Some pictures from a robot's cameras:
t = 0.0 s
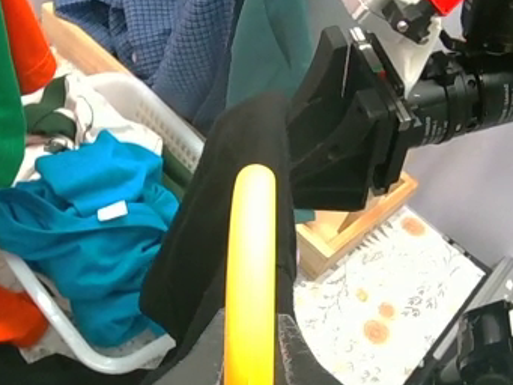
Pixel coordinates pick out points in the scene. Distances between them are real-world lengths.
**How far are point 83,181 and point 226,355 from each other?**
I'd say 0.47 m.

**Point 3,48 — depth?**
0.41 m from the camera.

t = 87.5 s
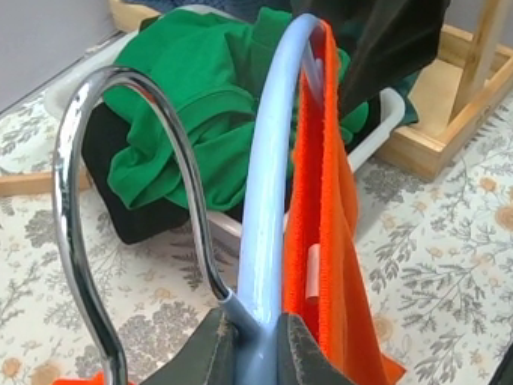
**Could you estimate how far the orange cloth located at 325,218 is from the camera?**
Around 0.21 m.

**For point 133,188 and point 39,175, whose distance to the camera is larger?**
That would be point 39,175.

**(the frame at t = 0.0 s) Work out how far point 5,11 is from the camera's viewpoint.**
Looks like 0.41 m.

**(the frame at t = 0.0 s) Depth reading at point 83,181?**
I'd estimate 0.55 m.

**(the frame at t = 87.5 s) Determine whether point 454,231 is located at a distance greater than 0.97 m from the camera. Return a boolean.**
false

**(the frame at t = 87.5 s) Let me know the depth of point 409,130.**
Maybe 0.71 m.

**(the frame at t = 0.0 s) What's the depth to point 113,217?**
It's about 0.53 m away.

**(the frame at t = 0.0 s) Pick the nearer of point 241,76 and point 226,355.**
Point 226,355 is nearer.

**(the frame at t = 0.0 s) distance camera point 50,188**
Roughly 0.54 m.

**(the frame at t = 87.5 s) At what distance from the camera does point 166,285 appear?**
Roughly 0.63 m from the viewpoint.

